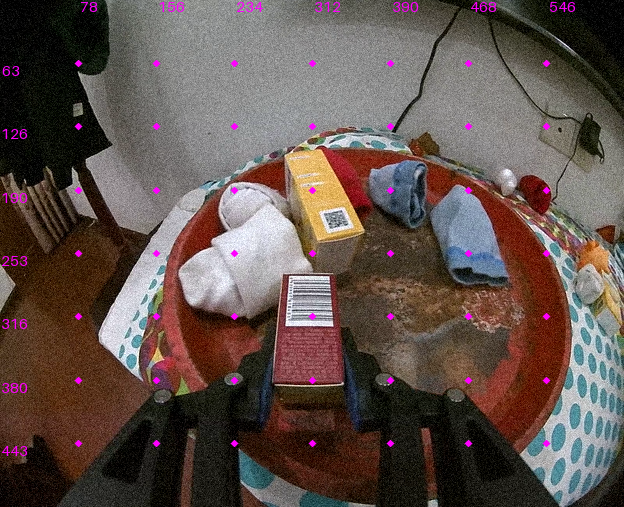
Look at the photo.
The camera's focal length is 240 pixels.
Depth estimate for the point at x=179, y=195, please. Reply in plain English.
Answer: Close to 736 millimetres.
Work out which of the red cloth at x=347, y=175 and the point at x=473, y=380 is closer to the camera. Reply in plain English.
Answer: That's the point at x=473, y=380.
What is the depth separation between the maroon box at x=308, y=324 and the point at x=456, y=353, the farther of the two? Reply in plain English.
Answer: Around 31 millimetres deeper.
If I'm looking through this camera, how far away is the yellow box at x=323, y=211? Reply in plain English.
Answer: The yellow box at x=323, y=211 sits about 145 millimetres away.
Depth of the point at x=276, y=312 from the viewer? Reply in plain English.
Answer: About 159 millimetres from the camera.
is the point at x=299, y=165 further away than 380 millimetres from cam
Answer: No
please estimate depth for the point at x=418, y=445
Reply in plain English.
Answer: Around 45 millimetres.
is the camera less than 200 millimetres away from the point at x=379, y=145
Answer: No
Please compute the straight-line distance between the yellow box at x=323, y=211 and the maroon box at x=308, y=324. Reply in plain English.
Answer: I get 75 millimetres.
